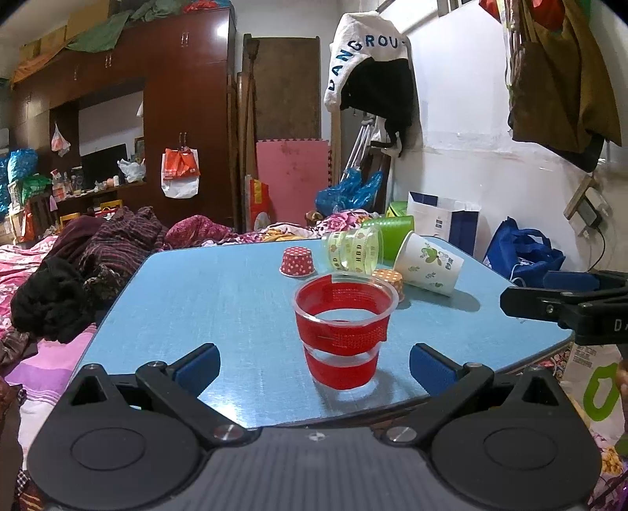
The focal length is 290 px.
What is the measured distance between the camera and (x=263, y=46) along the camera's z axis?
234.6 cm

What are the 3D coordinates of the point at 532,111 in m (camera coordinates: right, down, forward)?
(0.470, -0.366, 0.418)

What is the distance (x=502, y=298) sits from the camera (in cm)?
16.2

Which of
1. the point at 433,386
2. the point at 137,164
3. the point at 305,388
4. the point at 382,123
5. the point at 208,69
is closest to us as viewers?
the point at 433,386

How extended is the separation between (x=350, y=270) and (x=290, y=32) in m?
3.336

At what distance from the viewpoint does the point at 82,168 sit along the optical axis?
7.423 feet

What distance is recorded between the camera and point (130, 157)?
2462mm

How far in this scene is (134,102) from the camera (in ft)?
7.428

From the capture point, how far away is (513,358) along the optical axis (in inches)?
9.67

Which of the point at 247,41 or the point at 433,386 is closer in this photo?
the point at 433,386

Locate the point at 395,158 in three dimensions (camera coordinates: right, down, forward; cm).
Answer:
(49.3, -74.7, 163.2)

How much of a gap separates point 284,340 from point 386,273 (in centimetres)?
15.2

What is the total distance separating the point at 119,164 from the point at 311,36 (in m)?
2.423

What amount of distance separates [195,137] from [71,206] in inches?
60.00

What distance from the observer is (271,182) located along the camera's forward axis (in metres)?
2.856

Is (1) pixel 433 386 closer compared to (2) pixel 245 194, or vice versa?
(1) pixel 433 386

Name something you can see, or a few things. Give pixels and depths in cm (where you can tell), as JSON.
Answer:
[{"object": "red-taped clear plastic cup", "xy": [343, 330]}, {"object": "blue table", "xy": [204, 299], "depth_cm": 34.3}]

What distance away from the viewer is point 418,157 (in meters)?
1.369
